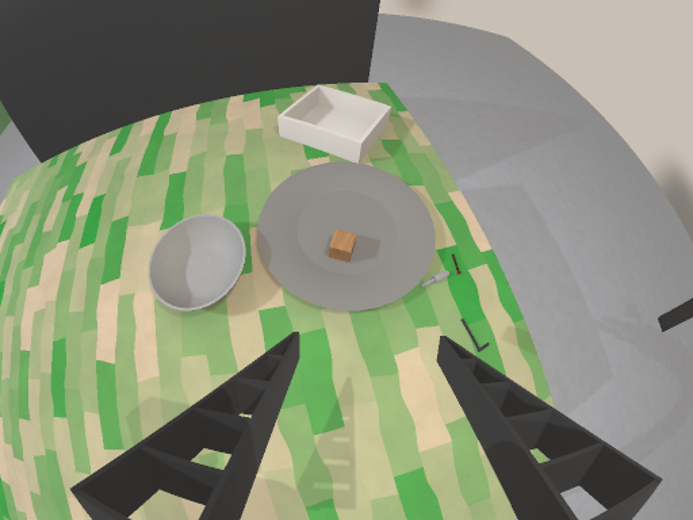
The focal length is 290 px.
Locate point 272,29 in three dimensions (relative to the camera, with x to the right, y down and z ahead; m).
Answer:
(-0.163, -0.511, 0.491)

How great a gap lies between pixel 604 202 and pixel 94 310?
2875mm

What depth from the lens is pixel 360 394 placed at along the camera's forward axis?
0.265 m

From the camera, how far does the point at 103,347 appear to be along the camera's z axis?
0.253 metres

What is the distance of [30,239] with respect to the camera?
0.305 meters

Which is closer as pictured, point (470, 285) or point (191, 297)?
point (191, 297)

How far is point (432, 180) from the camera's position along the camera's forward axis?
1.350 ft

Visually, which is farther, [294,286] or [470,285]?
[470,285]

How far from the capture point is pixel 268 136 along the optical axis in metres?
0.434

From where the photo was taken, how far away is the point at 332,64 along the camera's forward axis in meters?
0.613

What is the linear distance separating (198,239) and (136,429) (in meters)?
0.236

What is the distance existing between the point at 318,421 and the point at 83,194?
52.5 centimetres

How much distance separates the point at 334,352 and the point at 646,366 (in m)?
2.149

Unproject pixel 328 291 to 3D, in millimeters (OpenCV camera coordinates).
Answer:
(-19, 33, 302)

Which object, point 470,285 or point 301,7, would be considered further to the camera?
point 301,7

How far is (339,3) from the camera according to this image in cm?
46.9

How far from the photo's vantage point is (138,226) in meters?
0.335

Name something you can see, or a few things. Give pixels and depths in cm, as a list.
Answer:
- tray (337,118): 46.4 cm
- plug (436,278): 32.3 cm
- hex key (473,337): 29.7 cm
- block (341,245): 31.1 cm
- plate (355,209): 36.7 cm
- bowl (196,262): 31.4 cm
